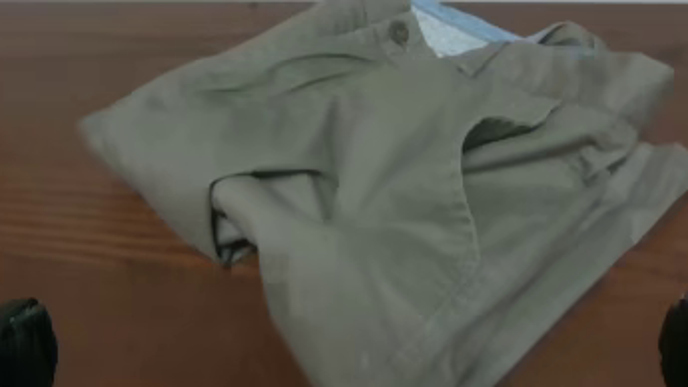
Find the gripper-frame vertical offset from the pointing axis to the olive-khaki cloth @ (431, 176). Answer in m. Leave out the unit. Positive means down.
0.092
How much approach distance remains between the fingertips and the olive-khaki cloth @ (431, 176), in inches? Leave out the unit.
7.3
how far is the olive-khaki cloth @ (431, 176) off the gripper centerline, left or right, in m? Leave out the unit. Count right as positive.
0.033
